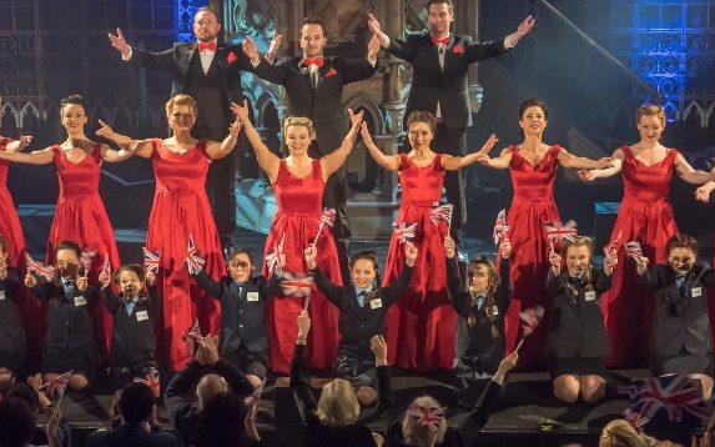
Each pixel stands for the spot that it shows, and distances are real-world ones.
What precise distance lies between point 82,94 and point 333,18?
3607mm

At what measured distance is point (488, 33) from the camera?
12.1 m

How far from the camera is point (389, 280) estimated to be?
26.7ft

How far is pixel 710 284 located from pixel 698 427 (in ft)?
2.62

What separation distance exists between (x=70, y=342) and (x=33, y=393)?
1.13 m

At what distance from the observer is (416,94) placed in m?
8.83

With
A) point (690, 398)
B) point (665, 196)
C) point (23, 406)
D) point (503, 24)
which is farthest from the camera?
point (503, 24)

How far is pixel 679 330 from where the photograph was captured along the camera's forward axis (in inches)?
312

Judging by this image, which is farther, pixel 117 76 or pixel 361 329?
pixel 117 76

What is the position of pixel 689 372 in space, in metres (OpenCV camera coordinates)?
(1.59, 0.71, 7.90)

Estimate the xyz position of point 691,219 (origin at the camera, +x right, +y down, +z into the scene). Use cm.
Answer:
(215, -3, 1061)

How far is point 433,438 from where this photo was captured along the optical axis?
20.1 ft

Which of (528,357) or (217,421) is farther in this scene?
(528,357)

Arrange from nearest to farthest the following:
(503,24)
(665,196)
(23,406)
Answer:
(23,406)
(665,196)
(503,24)

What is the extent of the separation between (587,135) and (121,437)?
5920mm

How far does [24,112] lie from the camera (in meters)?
12.5

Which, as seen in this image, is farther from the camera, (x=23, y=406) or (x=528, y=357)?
(x=528, y=357)

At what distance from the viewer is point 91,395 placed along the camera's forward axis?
800 cm

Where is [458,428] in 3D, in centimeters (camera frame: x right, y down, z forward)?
(41, 82, 660)

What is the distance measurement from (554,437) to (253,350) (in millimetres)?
1549

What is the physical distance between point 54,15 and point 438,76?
15.2ft

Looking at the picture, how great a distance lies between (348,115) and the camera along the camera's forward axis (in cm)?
967

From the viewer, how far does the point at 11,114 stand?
40.9ft
